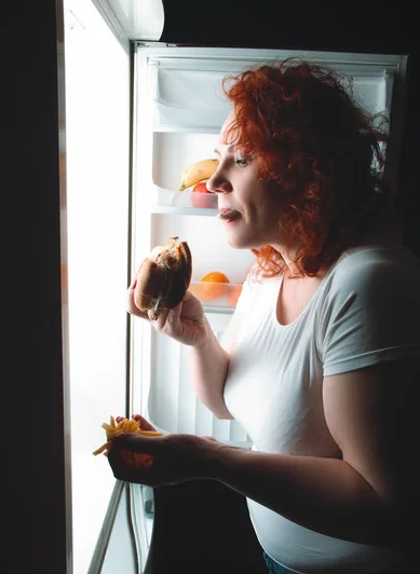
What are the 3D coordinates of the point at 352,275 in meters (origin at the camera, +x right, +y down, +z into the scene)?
(0.20, -0.02, 0.65)

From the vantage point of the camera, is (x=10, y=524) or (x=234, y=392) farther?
(x=234, y=392)

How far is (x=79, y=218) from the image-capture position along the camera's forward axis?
112 cm

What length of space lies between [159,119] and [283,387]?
83cm

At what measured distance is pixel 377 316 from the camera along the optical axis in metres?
0.60

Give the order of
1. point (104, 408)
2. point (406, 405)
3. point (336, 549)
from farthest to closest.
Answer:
point (104, 408), point (336, 549), point (406, 405)

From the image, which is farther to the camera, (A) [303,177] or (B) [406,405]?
(A) [303,177]

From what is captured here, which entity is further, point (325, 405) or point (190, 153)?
point (190, 153)

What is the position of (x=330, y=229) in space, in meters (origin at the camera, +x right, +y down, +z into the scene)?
(0.21, -0.10, 0.79)

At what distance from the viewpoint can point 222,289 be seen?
4.44ft

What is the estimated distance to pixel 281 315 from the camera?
86 centimetres

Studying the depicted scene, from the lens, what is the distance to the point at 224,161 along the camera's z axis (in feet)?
2.90

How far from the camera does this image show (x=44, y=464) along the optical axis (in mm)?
576

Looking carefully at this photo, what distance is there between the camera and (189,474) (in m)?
0.67

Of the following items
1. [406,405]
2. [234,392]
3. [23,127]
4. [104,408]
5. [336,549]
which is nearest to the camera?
[23,127]

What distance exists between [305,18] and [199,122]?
522mm

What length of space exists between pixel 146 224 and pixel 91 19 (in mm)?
545

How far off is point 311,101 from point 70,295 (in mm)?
651

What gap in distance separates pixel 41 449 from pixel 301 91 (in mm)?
701

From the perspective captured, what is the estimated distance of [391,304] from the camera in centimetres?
60

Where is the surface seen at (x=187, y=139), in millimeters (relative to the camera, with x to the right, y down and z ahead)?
(-71, -460, 1427)

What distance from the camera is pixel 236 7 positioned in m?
1.39

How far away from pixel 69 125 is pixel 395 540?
98cm
